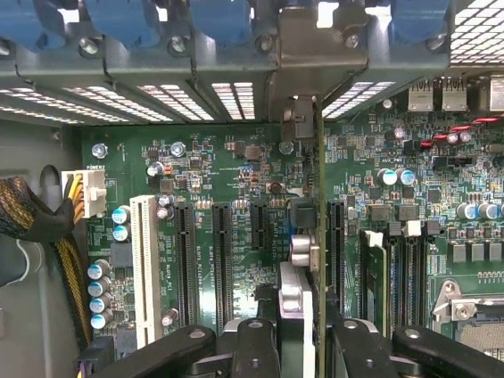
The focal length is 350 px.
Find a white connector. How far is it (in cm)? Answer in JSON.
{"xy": [93, 182], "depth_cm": 17.5}
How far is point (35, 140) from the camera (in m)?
0.161
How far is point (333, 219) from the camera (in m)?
0.191
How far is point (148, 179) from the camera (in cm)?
19.1
